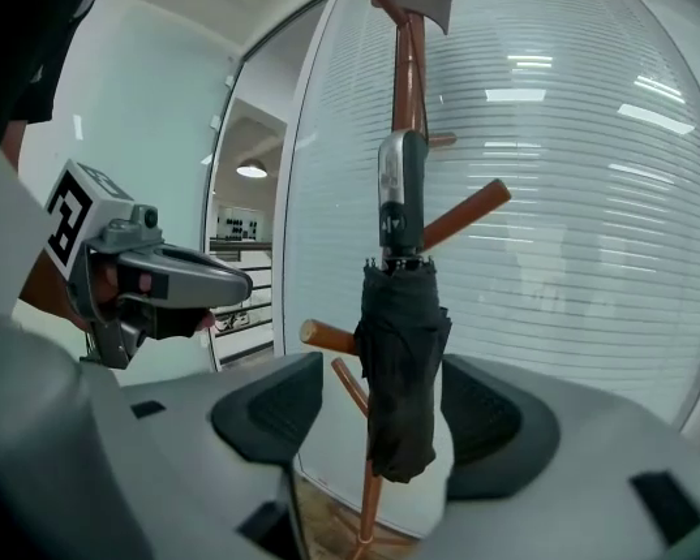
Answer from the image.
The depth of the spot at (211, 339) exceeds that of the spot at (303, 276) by 64 cm.
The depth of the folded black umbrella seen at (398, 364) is 10 cm.
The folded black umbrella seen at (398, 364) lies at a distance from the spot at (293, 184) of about 52 cm.
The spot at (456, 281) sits 29 cm from the camera.
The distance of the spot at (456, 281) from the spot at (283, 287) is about 44 cm.
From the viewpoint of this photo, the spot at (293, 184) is 49 cm away.
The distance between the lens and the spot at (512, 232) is 23 cm.
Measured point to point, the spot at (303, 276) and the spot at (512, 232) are 46 cm apart.
